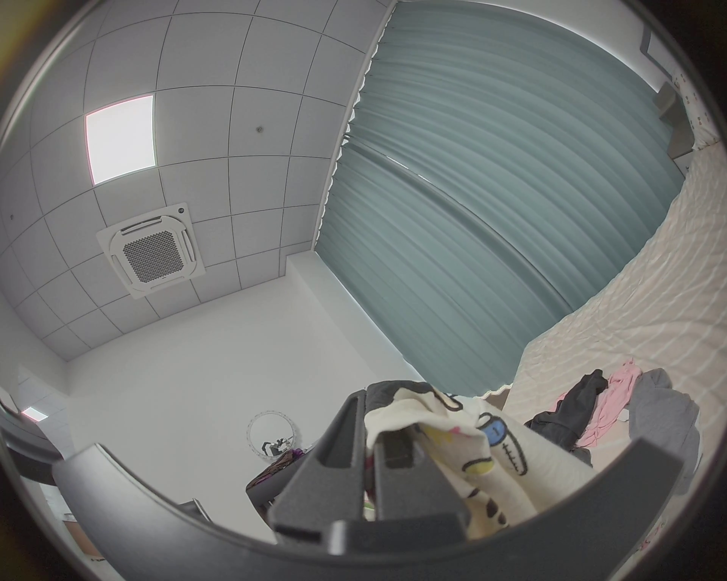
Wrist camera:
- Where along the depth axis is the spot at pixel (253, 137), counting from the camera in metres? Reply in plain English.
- Roughly 1.28 m.
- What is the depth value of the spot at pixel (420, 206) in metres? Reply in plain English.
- Depth: 1.54 m.
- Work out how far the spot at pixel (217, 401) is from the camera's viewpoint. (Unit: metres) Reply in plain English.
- Estimated at 1.57 m.
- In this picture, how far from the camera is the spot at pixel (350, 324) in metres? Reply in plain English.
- Looks like 2.33 m.
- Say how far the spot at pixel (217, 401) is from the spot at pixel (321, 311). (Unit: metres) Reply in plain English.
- Roughly 1.57 m.
